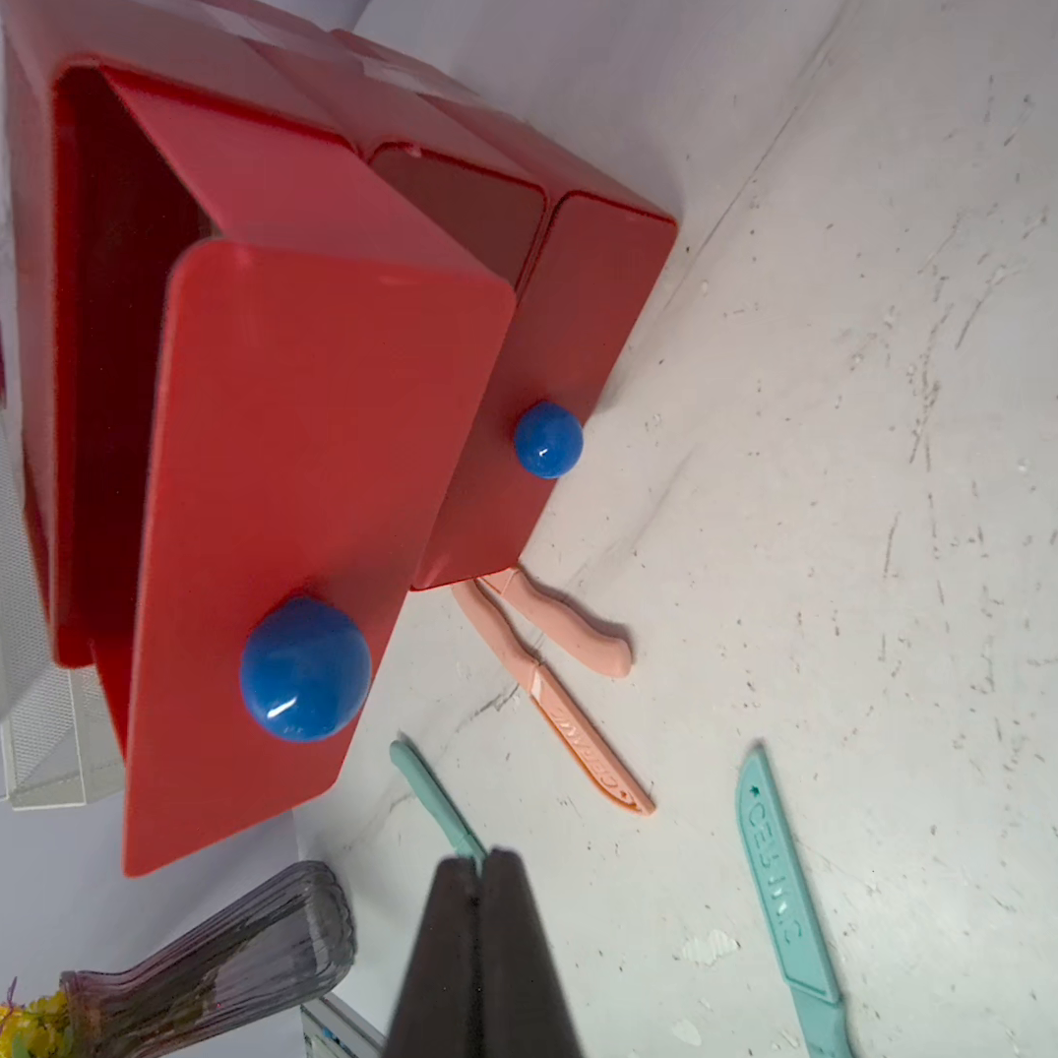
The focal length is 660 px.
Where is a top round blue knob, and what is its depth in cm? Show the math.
Pixel: (303, 660)
Opposite edges: (260, 623), (351, 721)
Size in the image = √((351 - 260)² + (721 - 623)²) = 134 px
True size ≈ 3.0 cm
Distance from the camera = focal length · true size / size in the image = 660 · 3.0 / 134 = 14.8 cm
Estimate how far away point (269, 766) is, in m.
0.196
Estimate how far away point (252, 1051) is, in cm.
67.9
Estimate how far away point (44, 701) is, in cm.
58.9
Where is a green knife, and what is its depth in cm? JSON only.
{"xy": [802, 952], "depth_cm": 25.6}
